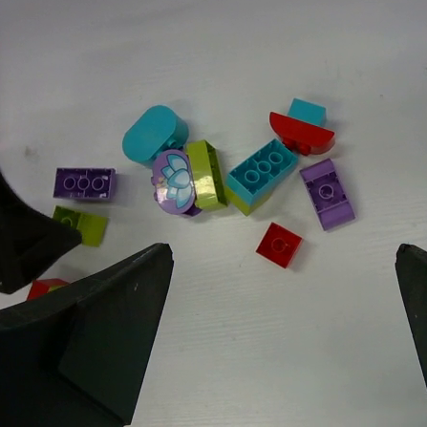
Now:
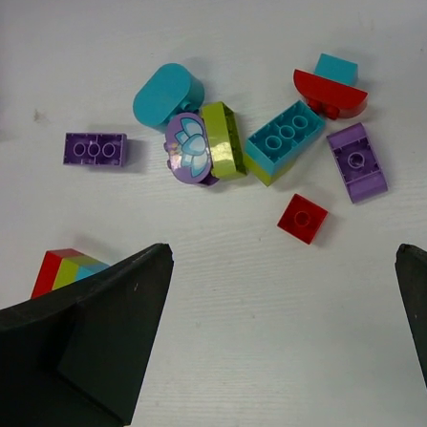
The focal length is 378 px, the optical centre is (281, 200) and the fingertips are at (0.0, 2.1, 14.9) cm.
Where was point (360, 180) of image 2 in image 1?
[330, 209]
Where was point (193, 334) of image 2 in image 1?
[176, 358]
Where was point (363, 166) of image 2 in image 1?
[332, 197]
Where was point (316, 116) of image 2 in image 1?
[290, 152]
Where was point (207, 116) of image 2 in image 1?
[192, 152]
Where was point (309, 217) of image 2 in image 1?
[284, 243]
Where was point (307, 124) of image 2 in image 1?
[282, 160]
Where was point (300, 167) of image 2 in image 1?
[276, 198]
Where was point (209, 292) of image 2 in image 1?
[192, 317]
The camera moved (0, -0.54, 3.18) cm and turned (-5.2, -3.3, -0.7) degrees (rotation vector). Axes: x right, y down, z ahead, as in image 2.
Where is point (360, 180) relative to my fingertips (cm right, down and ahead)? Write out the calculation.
Match in image 1: (330, 209)
Lens distortion: small
Corrected for the turn = (330, 209) rotated by (5.2, 3.3, 0.7) degrees = (353, 175)
Shift in x = 353 - 360 = -7 px, too small to triangulate
Depth ~ 30.4 cm
Right of the camera = (x - centre x) * depth / focal length = (360 - 281) * 30.4 / 378 = 6.4 cm
Down from the camera = (y - centre y) * depth / focal length = (180 - 200) * 30.4 / 378 = -1.6 cm
Offset = (right, down, depth) - fingertips = (6.4, -1.6, 30.4) - (0.0, 2.1, 14.9) = (6.4, -3.7, 15.5) cm
If I closed now, would that point be between the fingertips? no
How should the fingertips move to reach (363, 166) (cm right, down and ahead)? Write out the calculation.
Match in image 1: (332, 197)
Lens distortion: small
Corrected for the turn = (332, 197) rotated by (5.2, 3.3, 0.7) degrees = (355, 163)
Shift in x = 355 - 363 = -8 px, too small to triangulate
Depth ~ 31.3 cm
Right of the camera = (x - centre x) * depth / focal length = (363 - 281) * 31.3 / 378 = 6.8 cm
Down from the camera = (y - centre y) * depth / focal length = (166 - 200) * 31.3 / 378 = -2.8 cm
Offset = (right, down, depth) - fingertips = (6.8, -2.8, 31.3) - (0.0, 2.1, 14.9) = (6.8, -4.9, 16.4) cm
If I closed now, would that point be between the fingertips? no
